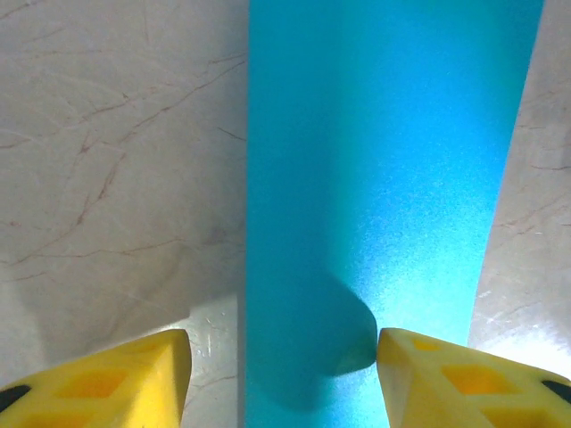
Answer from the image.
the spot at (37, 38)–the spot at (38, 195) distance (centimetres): 3.7
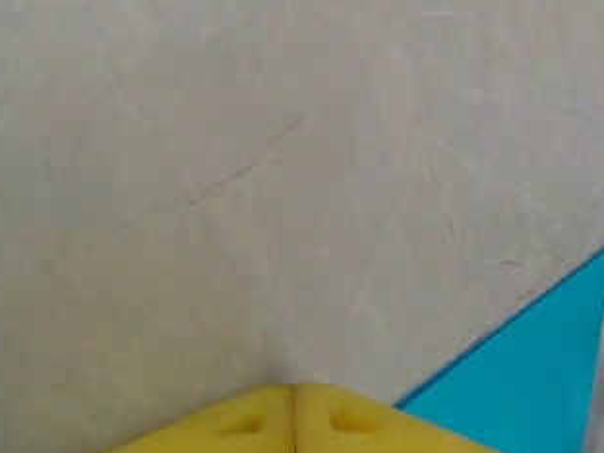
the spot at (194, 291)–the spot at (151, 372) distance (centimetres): 0.9
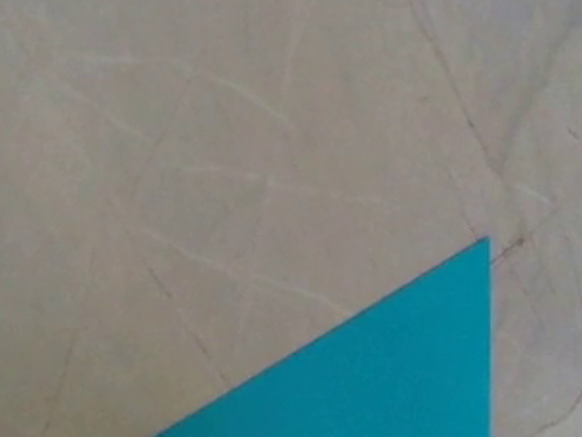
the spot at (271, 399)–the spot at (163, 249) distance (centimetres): 2.7
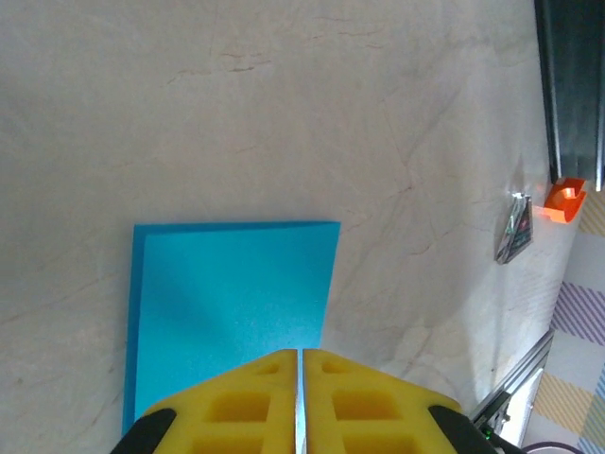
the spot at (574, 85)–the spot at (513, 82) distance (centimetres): 7.2
